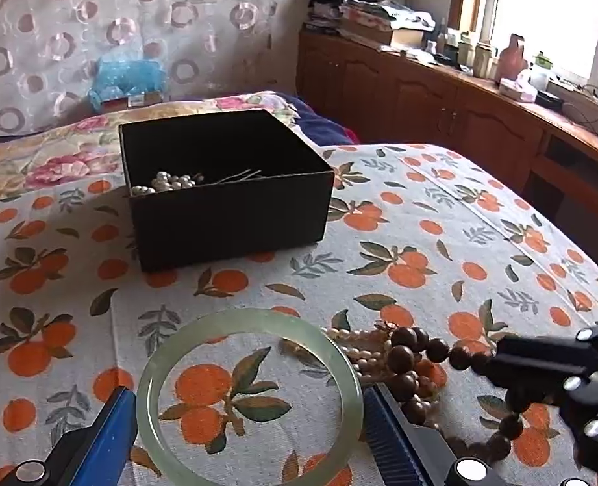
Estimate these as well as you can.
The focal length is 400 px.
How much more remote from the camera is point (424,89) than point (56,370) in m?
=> Roughly 1.3m.
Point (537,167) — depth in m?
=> Roughly 1.1m.
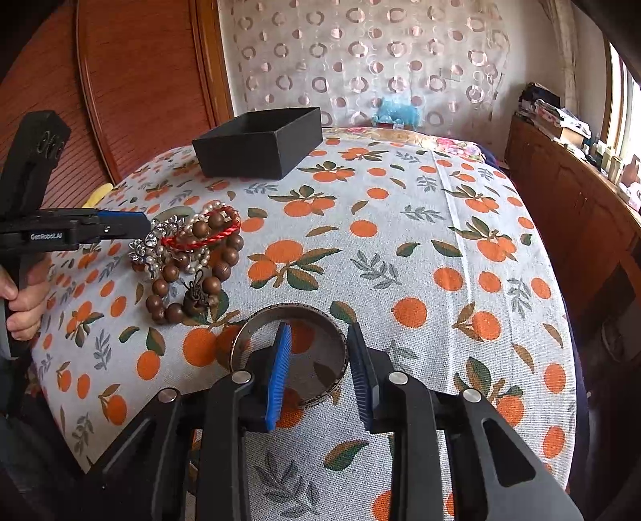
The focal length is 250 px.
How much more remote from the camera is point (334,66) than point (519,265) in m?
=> Roughly 1.3m.
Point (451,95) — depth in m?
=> Roughly 1.3m.
